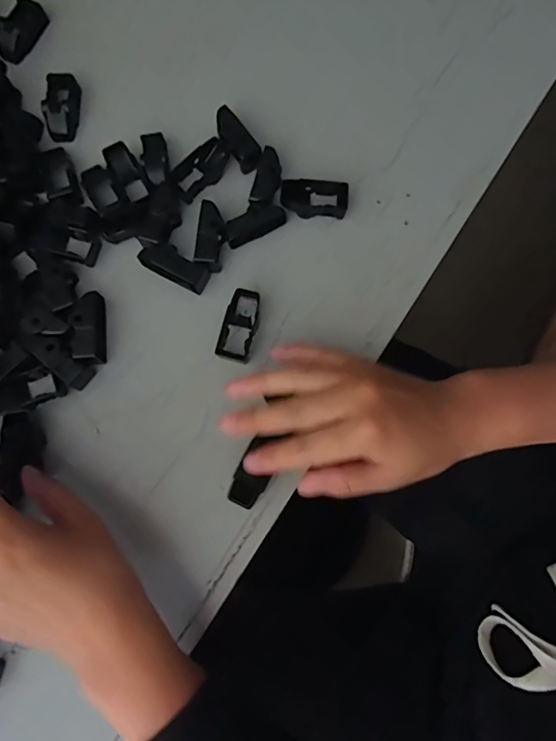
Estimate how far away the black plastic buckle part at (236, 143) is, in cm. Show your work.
Endpoints: (218, 109), (256, 167)
Physical size ≈ 5.3 cm
Size in the image = sqrt((256 - 218)^2 + (167 - 109)^2) = 69 px
Focal length ≈ 480 px
Depth = focal length * physical size / size in the image = 480 * 5.3 / 69 = 36.9 cm
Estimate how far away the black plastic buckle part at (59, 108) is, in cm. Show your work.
Endpoints: (64, 73), (59, 142)
Physical size ≈ 5.5 cm
Size in the image = sqrt((64 - 59)^2 + (142 - 73)^2) = 69 px
Depth = focal length * physical size / size in the image = 480 * 5.5 / 69 = 38.3 cm
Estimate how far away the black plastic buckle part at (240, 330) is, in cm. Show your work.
Endpoints: (250, 290), (230, 360)
Physical size ≈ 5.2 cm
Size in the image = sqrt((250 - 230)^2 + (360 - 290)^2) = 73 px
Depth = focal length * physical size / size in the image = 480 * 5.2 / 73 = 34.2 cm
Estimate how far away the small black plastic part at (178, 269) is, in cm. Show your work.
Endpoints: (143, 248), (207, 283)
Physical size ≈ 5.3 cm
Size in the image = sqrt((207 - 143)^2 + (283 - 248)^2) = 73 px
Depth = focal length * physical size / size in the image = 480 * 5.3 / 73 = 34.8 cm
